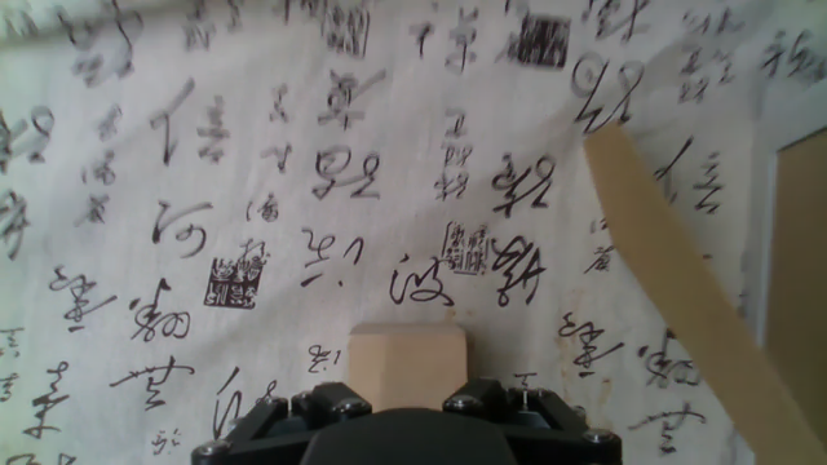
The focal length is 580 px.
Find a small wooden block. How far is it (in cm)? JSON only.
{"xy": [406, 357], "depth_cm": 29.8}
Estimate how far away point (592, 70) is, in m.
0.357
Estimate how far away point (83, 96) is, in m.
0.345
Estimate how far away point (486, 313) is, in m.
0.349
